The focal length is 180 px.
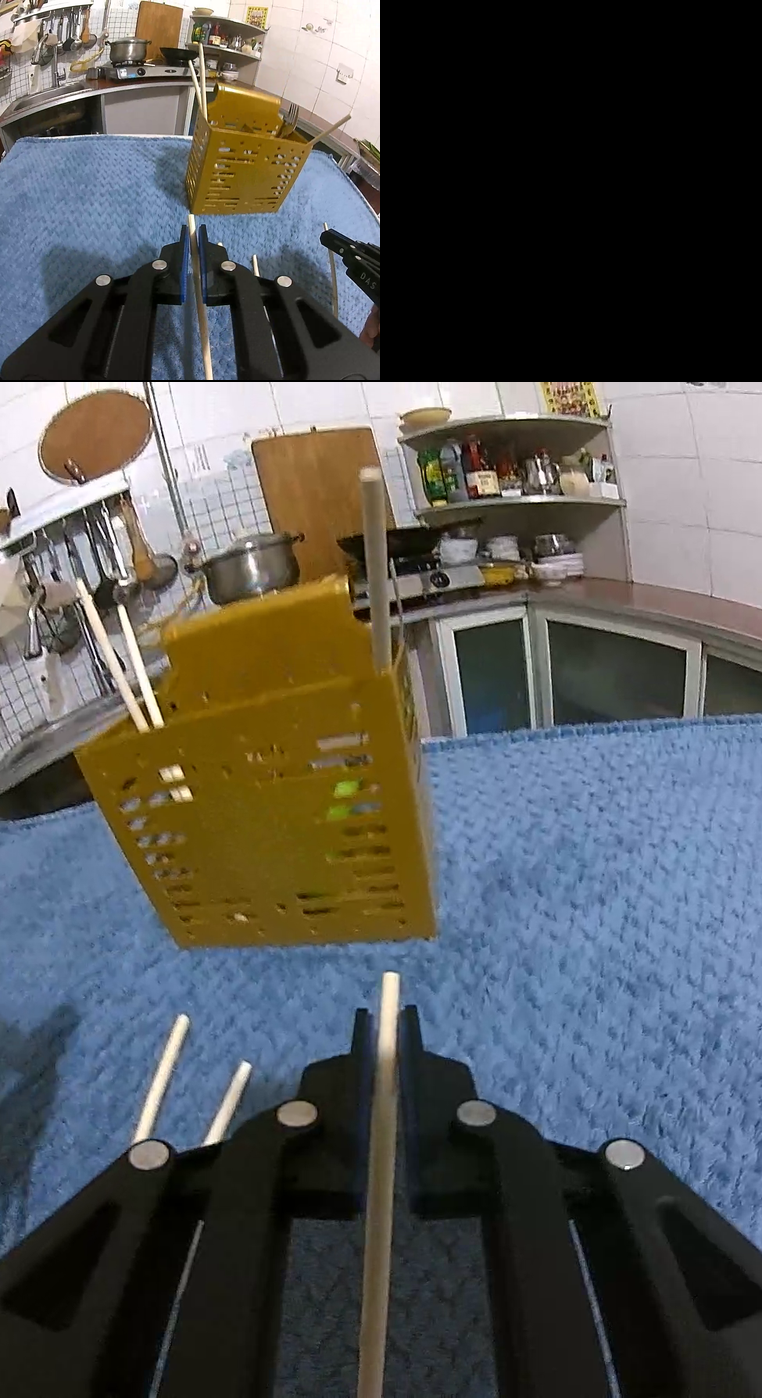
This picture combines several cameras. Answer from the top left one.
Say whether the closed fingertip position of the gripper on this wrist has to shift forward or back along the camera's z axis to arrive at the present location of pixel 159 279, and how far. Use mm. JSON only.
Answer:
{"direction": "back", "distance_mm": 58}

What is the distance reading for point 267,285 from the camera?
70 mm

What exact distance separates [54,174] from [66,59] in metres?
1.192

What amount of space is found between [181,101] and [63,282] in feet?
4.113

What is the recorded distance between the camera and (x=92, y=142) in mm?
350

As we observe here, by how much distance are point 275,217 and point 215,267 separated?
0.231m

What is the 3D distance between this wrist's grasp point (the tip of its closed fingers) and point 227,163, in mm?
101

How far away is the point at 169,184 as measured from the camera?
11.45 inches

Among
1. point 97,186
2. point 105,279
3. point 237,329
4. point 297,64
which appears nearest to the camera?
point 237,329

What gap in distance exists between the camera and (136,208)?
0.804ft

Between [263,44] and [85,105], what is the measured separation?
167.4 centimetres

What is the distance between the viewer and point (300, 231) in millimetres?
255

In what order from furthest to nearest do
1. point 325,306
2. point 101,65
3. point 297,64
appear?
point 297,64 → point 101,65 → point 325,306

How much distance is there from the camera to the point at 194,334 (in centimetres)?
13.8

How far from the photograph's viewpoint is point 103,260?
0.181m

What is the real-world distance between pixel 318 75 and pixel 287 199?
4.990 feet

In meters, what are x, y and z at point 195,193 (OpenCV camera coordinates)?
(0.007, 0.005, 0.234)

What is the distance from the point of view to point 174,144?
384 mm

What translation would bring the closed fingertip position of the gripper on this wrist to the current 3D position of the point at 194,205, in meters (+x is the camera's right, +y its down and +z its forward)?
(0.005, -0.011, 0.112)

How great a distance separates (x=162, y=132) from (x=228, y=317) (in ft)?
4.128

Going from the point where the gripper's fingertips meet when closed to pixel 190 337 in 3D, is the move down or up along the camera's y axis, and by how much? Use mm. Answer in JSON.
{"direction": "down", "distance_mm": 114}

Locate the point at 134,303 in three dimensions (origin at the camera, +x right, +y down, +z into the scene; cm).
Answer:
(-2.1, 4.3, 5.5)

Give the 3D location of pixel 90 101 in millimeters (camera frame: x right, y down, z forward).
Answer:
(-544, -476, 792)

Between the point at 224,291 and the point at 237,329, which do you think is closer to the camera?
the point at 237,329

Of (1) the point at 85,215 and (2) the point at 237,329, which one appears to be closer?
(2) the point at 237,329

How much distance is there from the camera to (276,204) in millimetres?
269

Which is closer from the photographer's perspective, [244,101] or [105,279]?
[105,279]
